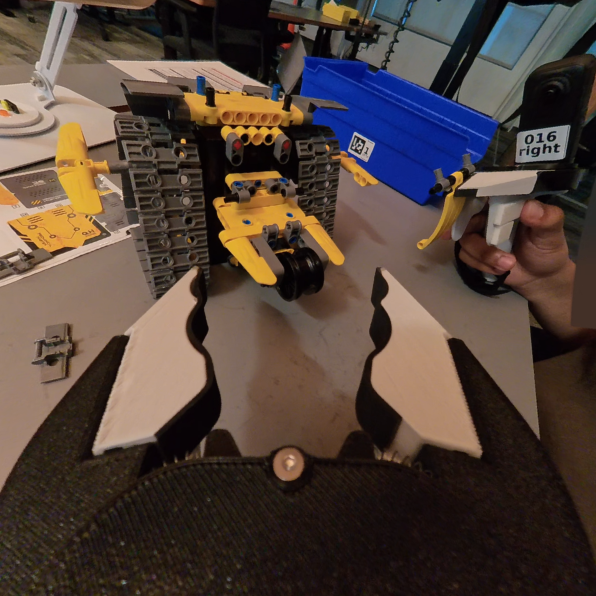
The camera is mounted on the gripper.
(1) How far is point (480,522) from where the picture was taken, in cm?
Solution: ~4.6 cm
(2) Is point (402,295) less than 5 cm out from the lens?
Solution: Nope
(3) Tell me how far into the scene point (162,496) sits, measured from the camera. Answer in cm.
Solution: ~4.7 cm
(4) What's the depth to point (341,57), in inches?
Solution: ~160.5 in
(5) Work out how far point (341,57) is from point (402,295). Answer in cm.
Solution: ~545.3 cm
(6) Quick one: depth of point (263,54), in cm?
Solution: ~192.6 cm
